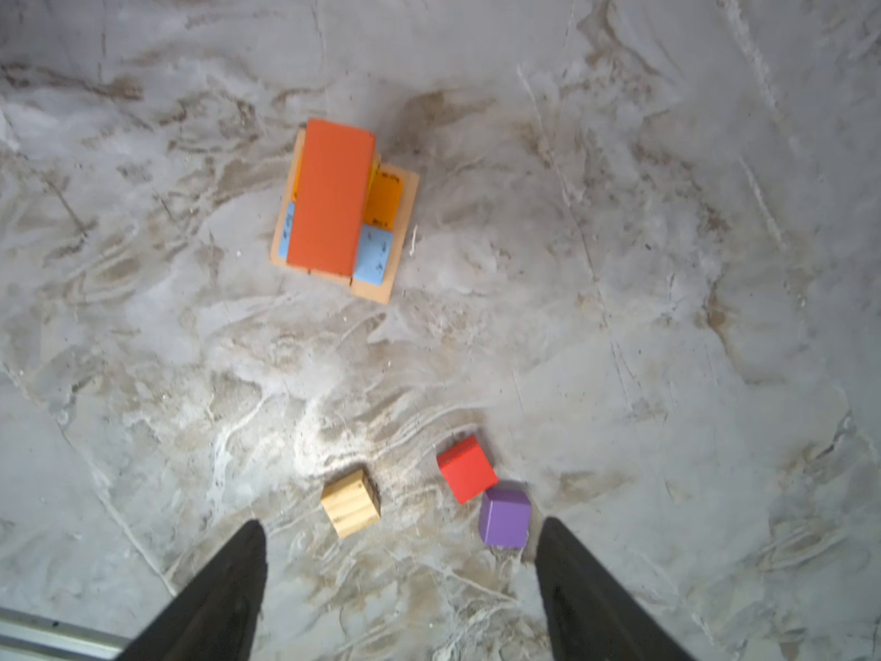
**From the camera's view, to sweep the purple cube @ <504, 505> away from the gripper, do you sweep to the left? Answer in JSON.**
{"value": "no"}

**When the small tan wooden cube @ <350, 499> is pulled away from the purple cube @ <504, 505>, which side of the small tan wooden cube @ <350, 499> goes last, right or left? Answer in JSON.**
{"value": "right"}

